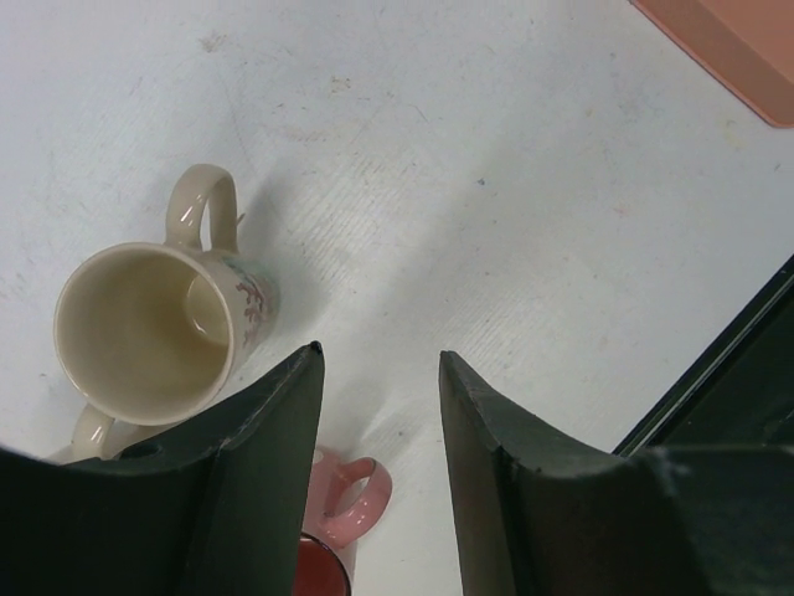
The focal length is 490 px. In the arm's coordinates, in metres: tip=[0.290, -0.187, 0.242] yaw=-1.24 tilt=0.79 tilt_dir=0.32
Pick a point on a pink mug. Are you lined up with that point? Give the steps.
Pink mug: pixel (338, 515)
Spot straight below the gripper: (391, 298)
Offset right in the picture ≈ -0.030 m
Offset up in the picture ≈ -0.120 m
Picture right, in the arm's axes = (cos(yaw), sin(yaw)) = (cos(-1.24), sin(-1.24)) = (0.325, -0.946)
Picture up, in the arm's axes = (-sin(yaw), cos(yaw)) = (0.946, 0.325)
Move = offset right × picture right + offset up × picture up = -0.030 × (0.325, -0.946) + (-0.120) × (0.946, 0.325) = (-0.123, -0.011) m
New position = tip + move = (0.290, -0.187) + (-0.123, -0.011) = (0.167, -0.198) m
Length of the move = √((-0.123)² + (-0.011)²) = 0.123 m
Lined up (within 0.02 m)? 0.123 ≥ 0.02, so no
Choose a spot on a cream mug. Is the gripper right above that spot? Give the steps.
Cream mug: pixel (158, 322)
Spot straight below the gripper: (391, 298)
Offset right in the picture ≈ -0.153 m
Offset up in the picture ≈ -0.012 m
Picture right, in the arm's axes = (cos(yaw), sin(yaw)) = (cos(-1.24), sin(-1.24)) = (0.325, -0.946)
Picture up, in the arm's axes = (-sin(yaw), cos(yaw)) = (0.946, 0.325)
Move = offset right × picture right + offset up × picture up = -0.153 × (0.325, -0.946) + (-0.012) × (0.946, 0.325) = (-0.061, 0.141) m
New position = tip + move = (0.290, -0.187) + (-0.061, 0.141) = (0.229, -0.046) m
Length of the move = √((-0.061)² + 0.141²) = 0.154 m
Lined up (within 0.02 m)? 0.154 ≥ 0.02, so no
